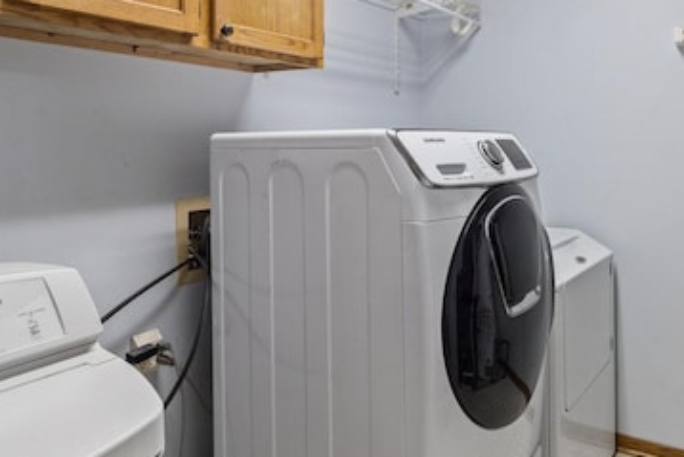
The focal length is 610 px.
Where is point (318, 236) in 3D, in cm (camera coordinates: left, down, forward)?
(5, 2, 143)

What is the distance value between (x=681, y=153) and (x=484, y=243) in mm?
1470

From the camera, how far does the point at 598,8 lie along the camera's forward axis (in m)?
2.48

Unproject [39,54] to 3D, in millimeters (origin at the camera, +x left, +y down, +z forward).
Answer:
(710, -412, 1597)

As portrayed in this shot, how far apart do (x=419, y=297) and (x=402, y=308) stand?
0.05 meters

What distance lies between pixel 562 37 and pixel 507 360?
1.75 meters

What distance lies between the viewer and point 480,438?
1417 millimetres

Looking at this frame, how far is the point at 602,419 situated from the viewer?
2.30 meters

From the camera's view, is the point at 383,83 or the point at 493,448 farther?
the point at 383,83

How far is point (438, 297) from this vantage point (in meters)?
1.26

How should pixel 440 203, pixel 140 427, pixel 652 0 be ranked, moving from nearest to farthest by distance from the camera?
pixel 140 427 → pixel 440 203 → pixel 652 0

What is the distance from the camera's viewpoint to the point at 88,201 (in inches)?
66.9

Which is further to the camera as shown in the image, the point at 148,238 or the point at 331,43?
the point at 331,43

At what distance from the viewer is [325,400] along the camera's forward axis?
1.44 meters

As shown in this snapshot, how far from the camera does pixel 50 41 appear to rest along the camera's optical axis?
5.24ft

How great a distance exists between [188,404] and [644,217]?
1.89 meters

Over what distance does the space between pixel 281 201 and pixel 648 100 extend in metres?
1.71

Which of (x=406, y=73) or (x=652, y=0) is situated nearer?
(x=652, y=0)

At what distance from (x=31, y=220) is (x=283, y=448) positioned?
0.82 m

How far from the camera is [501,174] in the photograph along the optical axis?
145 cm

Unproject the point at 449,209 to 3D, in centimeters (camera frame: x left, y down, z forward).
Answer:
(-23, -4, 129)

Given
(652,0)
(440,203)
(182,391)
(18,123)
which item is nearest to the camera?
(440,203)

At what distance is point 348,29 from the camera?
2.59 meters
